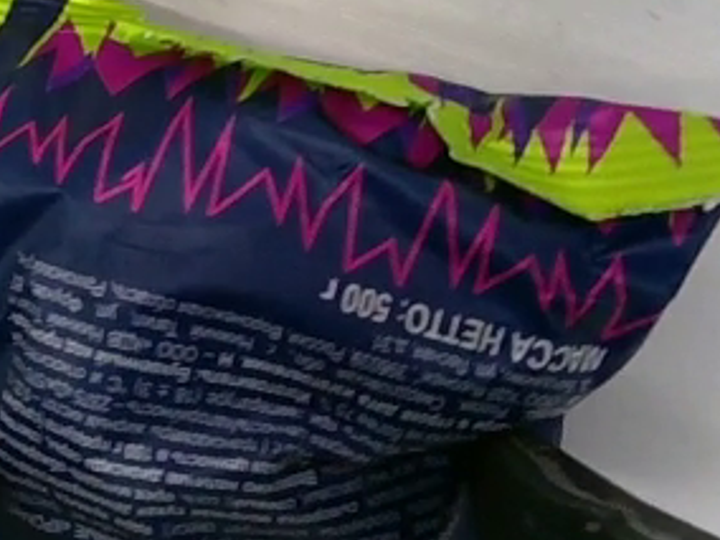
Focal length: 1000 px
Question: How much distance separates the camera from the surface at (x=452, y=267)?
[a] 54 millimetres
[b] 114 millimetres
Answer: b

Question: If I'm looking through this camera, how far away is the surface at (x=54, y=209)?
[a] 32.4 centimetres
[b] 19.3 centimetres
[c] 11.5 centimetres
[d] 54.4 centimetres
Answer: c

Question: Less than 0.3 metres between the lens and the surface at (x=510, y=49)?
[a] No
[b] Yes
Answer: b

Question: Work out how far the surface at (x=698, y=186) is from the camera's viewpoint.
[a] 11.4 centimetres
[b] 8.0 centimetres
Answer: a

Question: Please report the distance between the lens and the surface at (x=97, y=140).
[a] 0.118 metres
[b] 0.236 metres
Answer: a

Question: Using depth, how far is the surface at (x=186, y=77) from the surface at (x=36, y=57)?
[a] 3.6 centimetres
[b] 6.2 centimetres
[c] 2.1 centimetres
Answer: c

